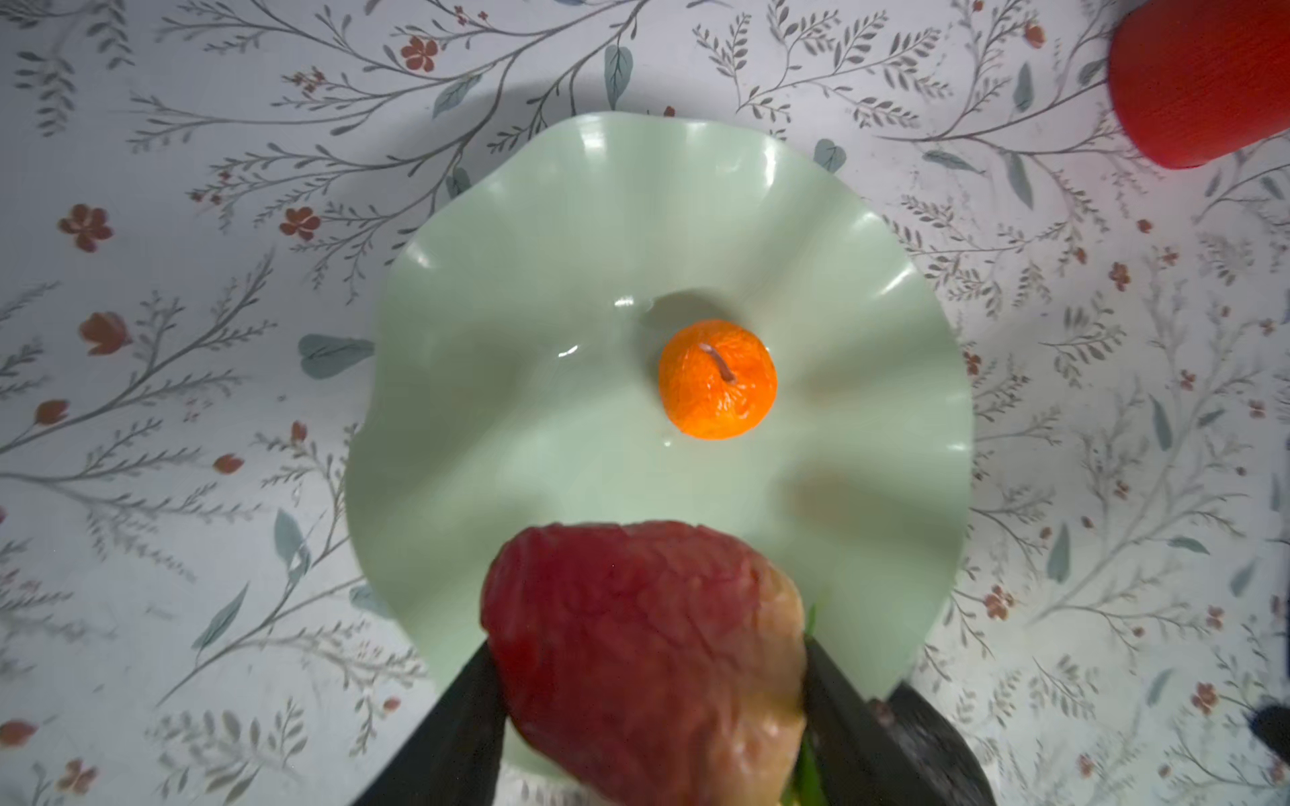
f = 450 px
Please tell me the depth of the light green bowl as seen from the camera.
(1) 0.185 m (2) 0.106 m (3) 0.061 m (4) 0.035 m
1
